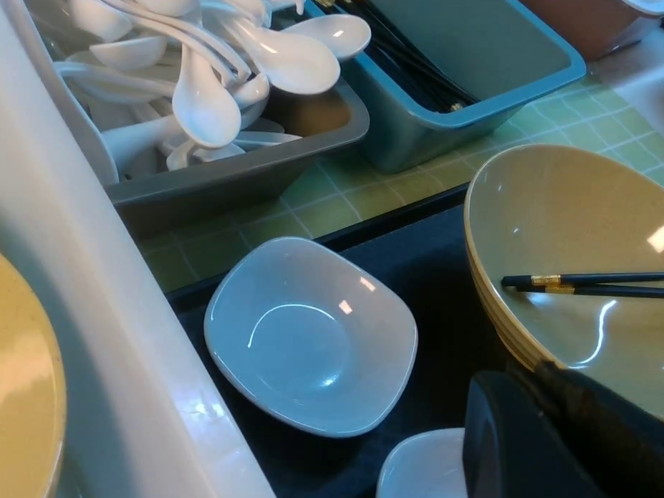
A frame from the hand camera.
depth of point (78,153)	29.9 centimetres
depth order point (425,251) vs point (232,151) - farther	Point (425,251)
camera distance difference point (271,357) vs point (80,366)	11.9 centimetres
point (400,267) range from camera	50.1 centimetres
